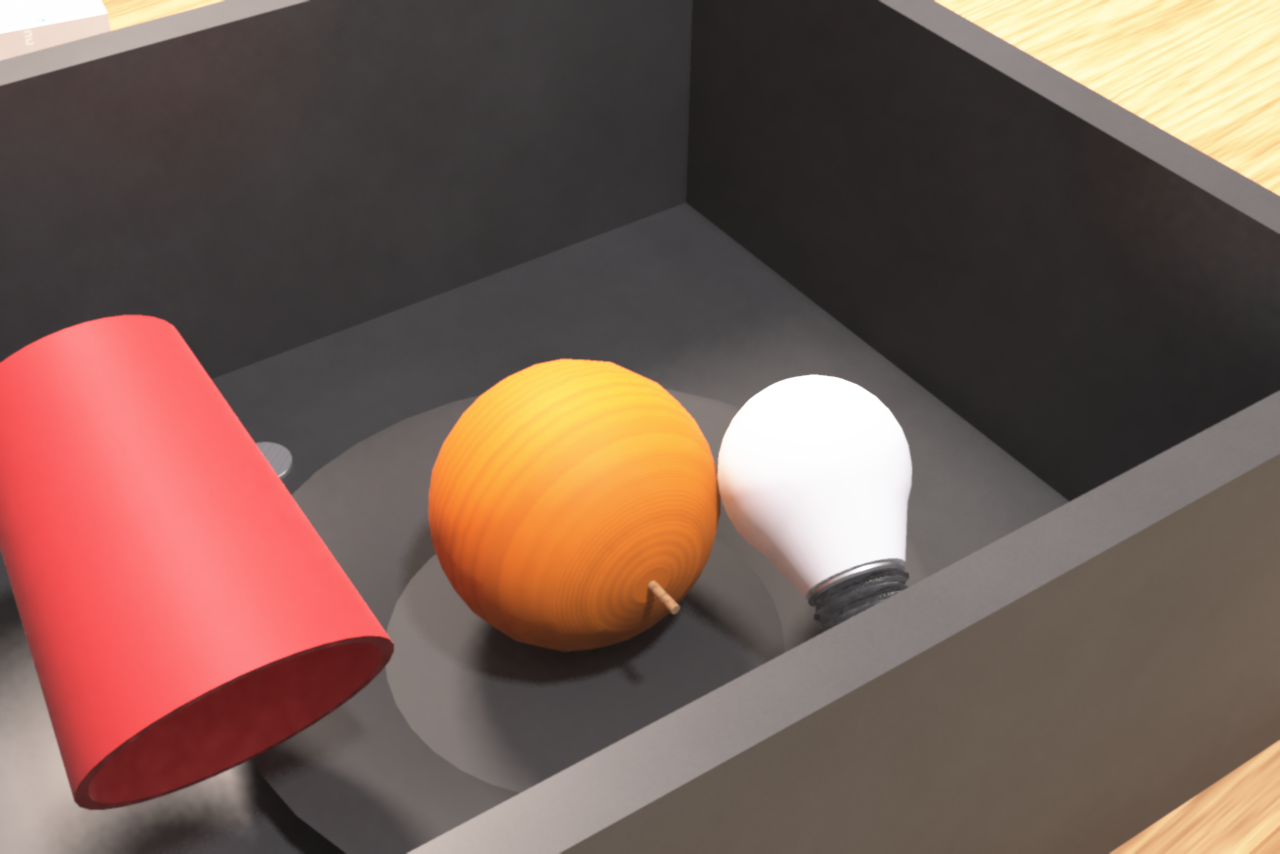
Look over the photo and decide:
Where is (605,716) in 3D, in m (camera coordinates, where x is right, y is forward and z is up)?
(-0.009, 0.435, -0.074)

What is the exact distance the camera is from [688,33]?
581 mm

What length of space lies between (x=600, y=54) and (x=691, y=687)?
22.7 centimetres

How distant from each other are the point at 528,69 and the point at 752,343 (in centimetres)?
11.4

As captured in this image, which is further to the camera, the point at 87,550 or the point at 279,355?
the point at 279,355

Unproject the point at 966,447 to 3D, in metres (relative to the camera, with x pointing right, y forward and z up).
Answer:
(0.100, 0.522, -0.006)

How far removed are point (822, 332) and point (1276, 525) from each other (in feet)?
0.73

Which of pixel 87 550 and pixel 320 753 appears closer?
pixel 87 550

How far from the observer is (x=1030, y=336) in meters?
0.49

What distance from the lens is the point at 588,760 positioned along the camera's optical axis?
282mm

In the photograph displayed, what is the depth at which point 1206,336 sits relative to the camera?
1.426 feet

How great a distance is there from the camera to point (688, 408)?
511 mm

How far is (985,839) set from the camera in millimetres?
364

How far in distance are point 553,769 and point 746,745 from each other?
0.15 meters

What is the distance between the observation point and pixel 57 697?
35.6 cm

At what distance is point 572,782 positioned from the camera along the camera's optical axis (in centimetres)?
27.9

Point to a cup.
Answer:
[163,568]

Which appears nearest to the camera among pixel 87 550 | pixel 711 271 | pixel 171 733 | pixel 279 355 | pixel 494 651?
pixel 87 550
